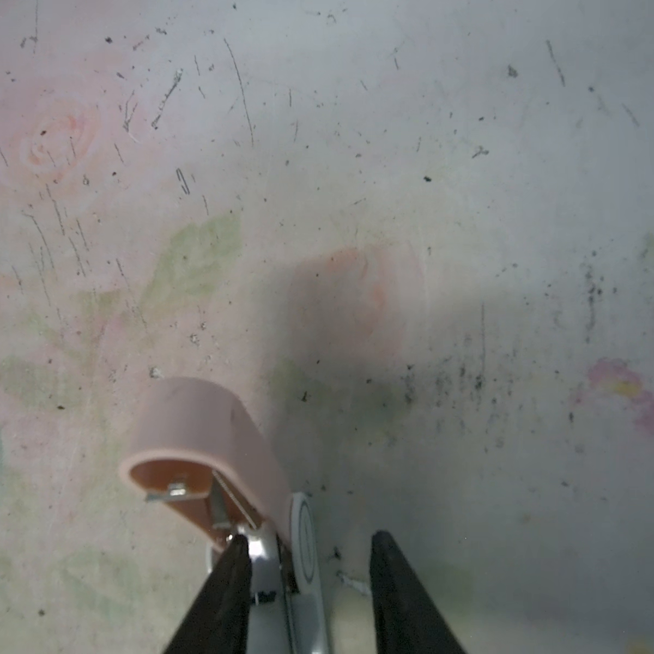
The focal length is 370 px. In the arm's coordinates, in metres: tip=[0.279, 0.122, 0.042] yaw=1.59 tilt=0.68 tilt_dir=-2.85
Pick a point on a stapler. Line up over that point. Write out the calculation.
Stapler: at (209, 448)
Spot straight below the gripper: (314, 529)
Offset right in the picture ≈ -0.008 m
Offset up in the picture ≈ 0.027 m
Picture right, in the arm's axes = (cos(yaw), sin(yaw)) = (cos(1.59), sin(1.59)) = (-0.019, 1.000)
Picture up, in the arm's axes = (-sin(yaw), cos(yaw)) = (-1.000, -0.019)
Move = offset right × picture right + offset up × picture up = -0.008 × (-0.019, 1.000) + 0.027 × (-1.000, -0.019) = (-0.027, -0.009) m
New position = tip + move = (0.279, 0.122) + (-0.027, -0.009) = (0.252, 0.113) m
Distance to move = √((-0.027)² + (-0.009)²) = 0.028 m
Lined up before moving (within 0.02 m)? 0.028 ≥ 0.02, so no
